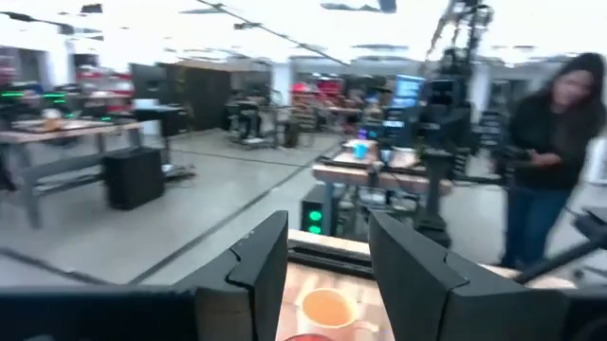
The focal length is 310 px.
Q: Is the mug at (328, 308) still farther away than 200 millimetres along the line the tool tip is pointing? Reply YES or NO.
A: YES.
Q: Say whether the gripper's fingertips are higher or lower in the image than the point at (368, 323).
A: Higher.
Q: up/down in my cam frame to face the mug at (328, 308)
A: Down.
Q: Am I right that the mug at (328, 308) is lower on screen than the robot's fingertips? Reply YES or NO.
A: YES.
